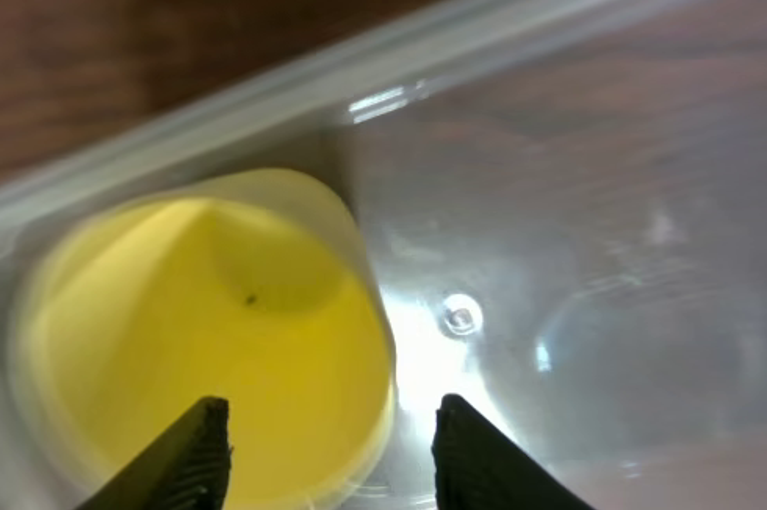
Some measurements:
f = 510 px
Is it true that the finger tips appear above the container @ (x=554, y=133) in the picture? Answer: No.
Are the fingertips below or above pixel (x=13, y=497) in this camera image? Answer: Above.
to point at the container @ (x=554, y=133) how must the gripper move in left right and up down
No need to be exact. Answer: 8 cm right and 3 cm up.
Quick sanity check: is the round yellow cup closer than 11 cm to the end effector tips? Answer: Yes.
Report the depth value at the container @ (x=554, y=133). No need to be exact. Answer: Roughly 16 cm.
